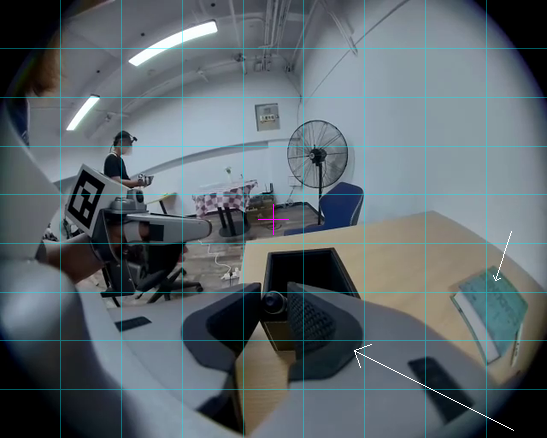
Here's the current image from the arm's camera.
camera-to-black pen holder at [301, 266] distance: 0.16 m
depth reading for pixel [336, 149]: 1.20 m
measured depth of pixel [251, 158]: 2.47 m
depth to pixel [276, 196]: 2.82 m
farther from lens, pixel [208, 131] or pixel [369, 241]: Pixel [208, 131]
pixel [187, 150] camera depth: 2.22 m
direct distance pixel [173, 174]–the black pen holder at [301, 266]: 3.44 m
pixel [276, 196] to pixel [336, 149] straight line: 1.75 m
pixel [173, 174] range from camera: 2.42 m
